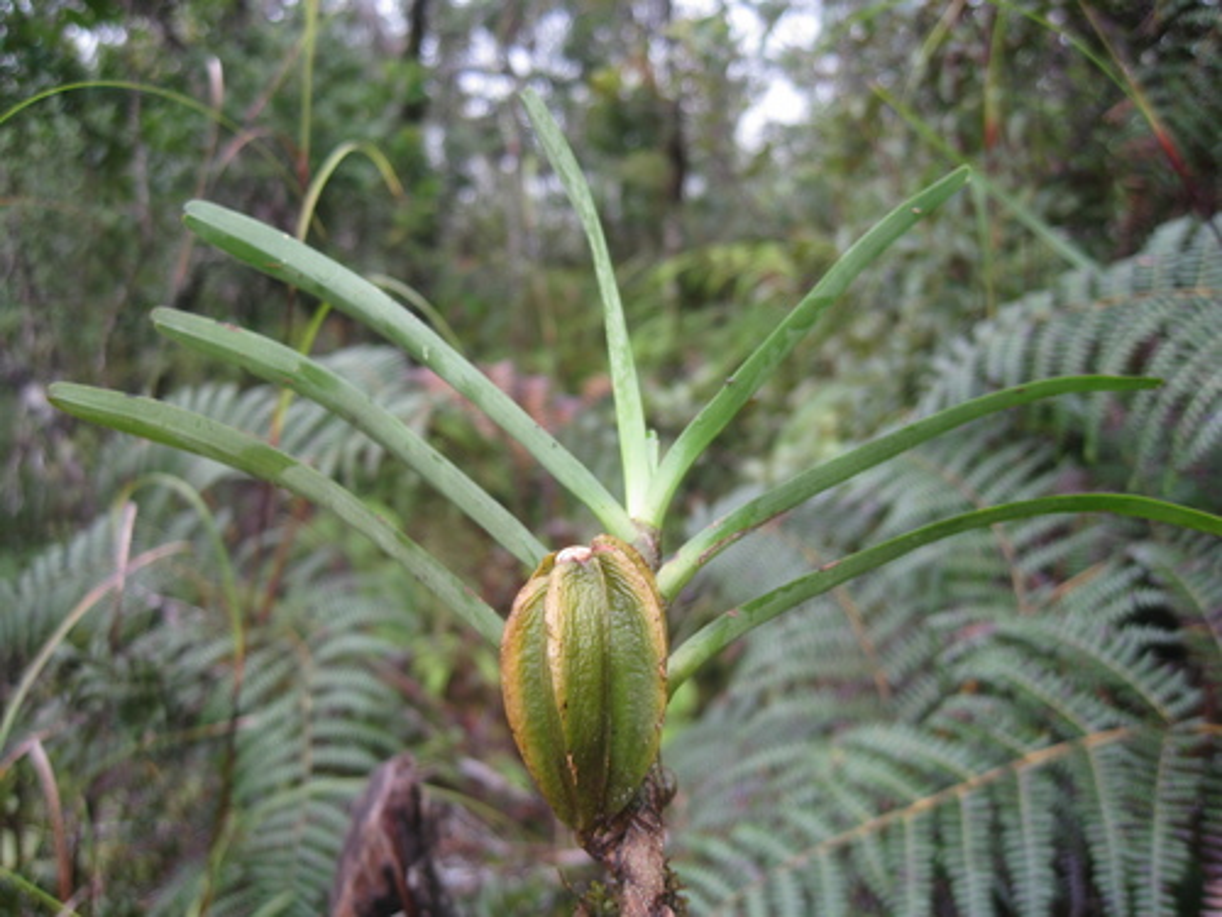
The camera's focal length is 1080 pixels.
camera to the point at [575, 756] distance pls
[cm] Roughly 17.2 cm.
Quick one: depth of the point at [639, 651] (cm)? Somewhere near 17.3 cm.
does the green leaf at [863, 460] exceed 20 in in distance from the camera no
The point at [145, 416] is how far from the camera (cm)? That's 18.6 cm.
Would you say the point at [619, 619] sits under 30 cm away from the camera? yes
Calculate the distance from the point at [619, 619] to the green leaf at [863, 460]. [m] It's about 0.054 m.
